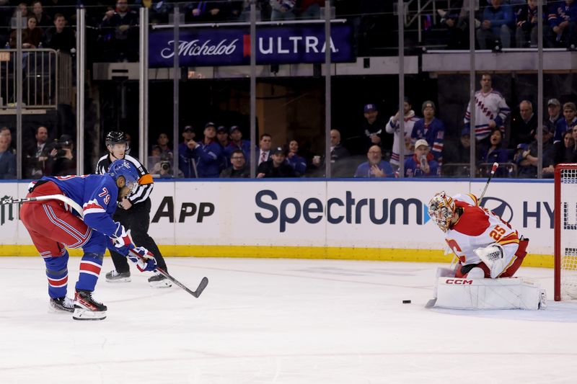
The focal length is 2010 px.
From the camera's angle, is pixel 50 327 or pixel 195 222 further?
pixel 195 222

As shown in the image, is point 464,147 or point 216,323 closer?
point 216,323

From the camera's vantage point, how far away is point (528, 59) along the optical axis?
18.6 metres

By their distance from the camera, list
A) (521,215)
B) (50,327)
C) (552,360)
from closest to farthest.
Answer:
(552,360) < (50,327) < (521,215)

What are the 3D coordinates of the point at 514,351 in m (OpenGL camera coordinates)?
(1.06, -0.75, -9.42)

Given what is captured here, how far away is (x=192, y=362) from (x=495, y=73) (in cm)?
1035

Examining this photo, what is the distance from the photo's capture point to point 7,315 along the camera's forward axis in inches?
476

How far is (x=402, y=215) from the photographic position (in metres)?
19.2

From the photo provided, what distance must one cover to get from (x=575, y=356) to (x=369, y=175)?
10429 mm

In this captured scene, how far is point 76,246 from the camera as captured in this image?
1152 cm

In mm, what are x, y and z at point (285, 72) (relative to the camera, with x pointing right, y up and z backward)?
(-25, 1197, -20125)

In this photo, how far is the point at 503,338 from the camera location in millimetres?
10219

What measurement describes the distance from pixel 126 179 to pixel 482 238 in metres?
2.32

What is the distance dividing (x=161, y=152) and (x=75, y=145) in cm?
87

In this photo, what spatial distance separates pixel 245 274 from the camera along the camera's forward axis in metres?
16.9

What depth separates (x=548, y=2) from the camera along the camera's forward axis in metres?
18.5

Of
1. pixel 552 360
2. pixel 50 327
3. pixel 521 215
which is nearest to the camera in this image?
pixel 552 360

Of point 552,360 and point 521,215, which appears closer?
point 552,360

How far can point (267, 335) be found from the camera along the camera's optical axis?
10.5 meters

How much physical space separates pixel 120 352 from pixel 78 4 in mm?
14886

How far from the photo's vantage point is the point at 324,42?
65.5 ft

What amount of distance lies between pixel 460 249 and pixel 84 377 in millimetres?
4760

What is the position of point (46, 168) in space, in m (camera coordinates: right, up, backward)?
(-2.46, 0.23, -20.45)
